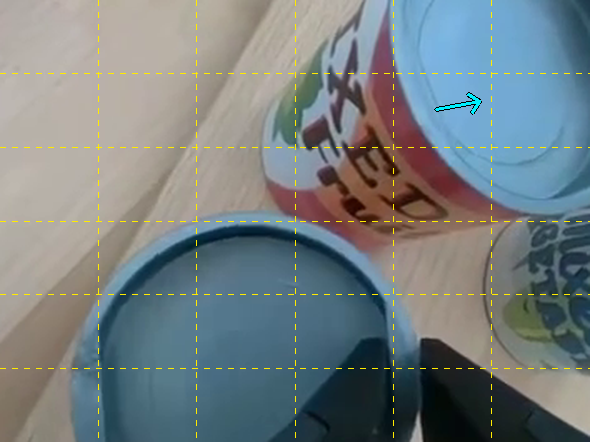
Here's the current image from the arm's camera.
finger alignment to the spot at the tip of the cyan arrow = right 1.7 cm, up 5.2 cm
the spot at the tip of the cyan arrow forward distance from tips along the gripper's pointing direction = 2.0 cm
